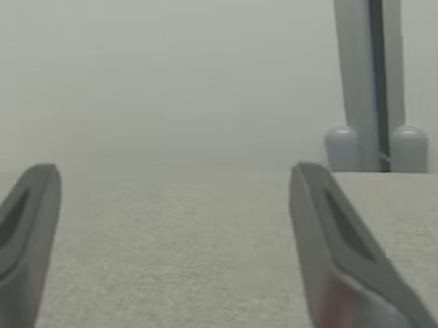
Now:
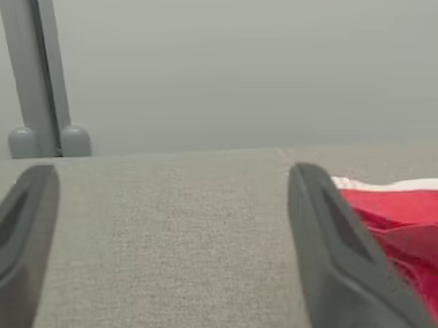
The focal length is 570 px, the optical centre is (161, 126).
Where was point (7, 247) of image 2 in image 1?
on the gripper
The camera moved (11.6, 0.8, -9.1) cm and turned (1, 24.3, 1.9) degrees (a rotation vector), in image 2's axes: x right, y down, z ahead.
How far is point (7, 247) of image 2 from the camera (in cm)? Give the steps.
Match in image 1: it moves with the camera, so can't triangulate
Estimated depth ~ 8.6 cm
